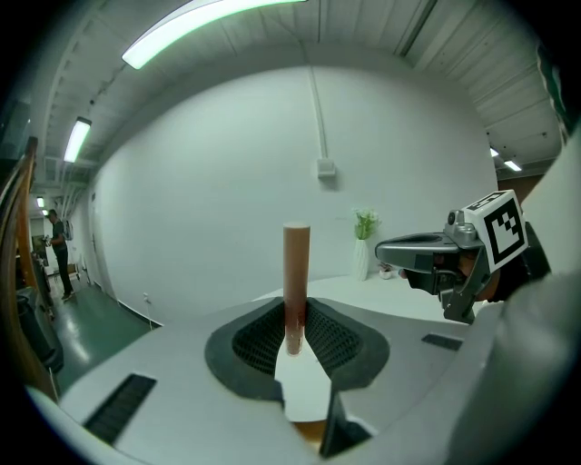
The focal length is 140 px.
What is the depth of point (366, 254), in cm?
61.2
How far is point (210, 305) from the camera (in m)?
0.839
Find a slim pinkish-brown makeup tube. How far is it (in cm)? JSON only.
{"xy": [297, 272], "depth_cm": 8.5}
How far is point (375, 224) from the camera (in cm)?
57.2
